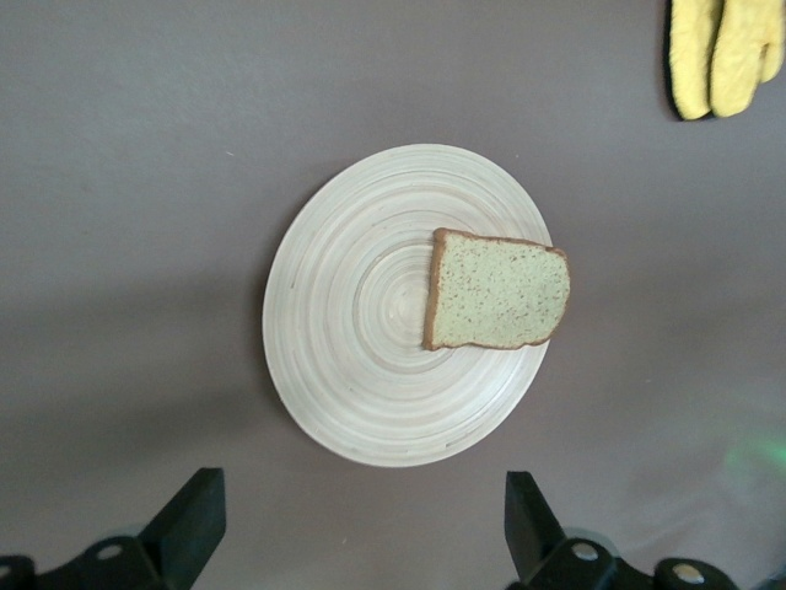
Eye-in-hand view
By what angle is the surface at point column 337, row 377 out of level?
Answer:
13°
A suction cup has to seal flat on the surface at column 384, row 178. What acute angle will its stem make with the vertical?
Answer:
23°
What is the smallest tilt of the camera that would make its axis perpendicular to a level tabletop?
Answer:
27°
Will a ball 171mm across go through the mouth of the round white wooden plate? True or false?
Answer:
true
